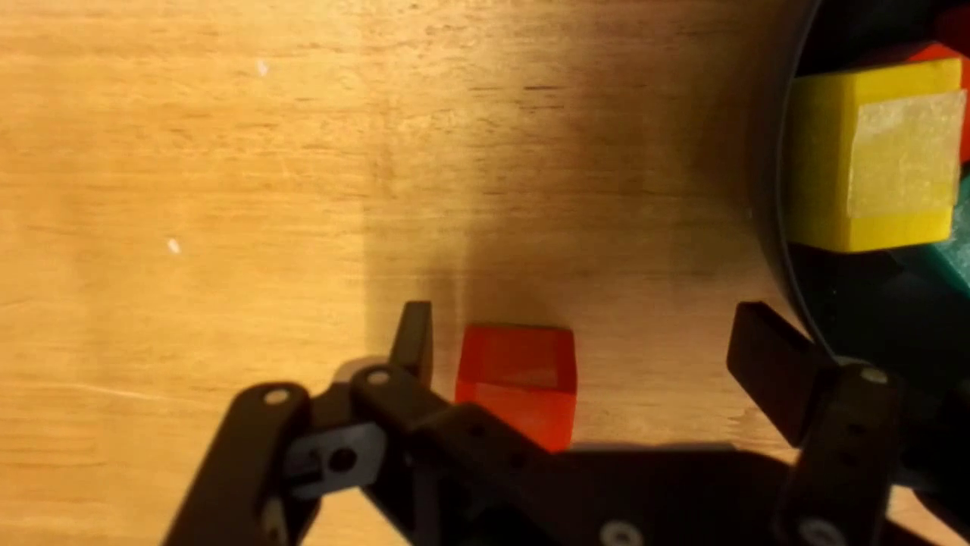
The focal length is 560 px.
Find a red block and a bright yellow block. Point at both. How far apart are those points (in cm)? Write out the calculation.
Red block: pixel (517, 368), depth: about 18.6 cm
Bright yellow block: pixel (874, 116), depth: about 12.0 cm
Difference across the image: about 9.8 cm
Depth difference = 18.6 - 12.0 = 6.6 cm
Straight-line distance = sqrt(difference across the image^2 + depth difference^2) = sqrt(9.8^2 + 6.6^2) = 11.8 cm
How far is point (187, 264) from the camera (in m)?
0.207
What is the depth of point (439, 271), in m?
0.204
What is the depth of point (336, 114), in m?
0.189
